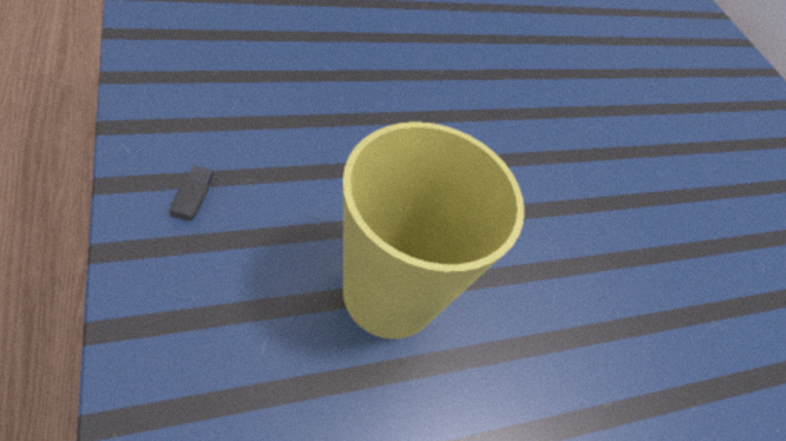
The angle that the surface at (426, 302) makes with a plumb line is 7 degrees.
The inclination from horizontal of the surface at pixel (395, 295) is 83 degrees.
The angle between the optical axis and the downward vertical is 37 degrees.
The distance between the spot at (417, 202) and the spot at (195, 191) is 13.2 cm.
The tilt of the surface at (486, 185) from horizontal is 83 degrees.
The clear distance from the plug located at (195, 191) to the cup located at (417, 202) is 9.3 cm.
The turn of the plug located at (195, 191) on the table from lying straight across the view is 81 degrees.
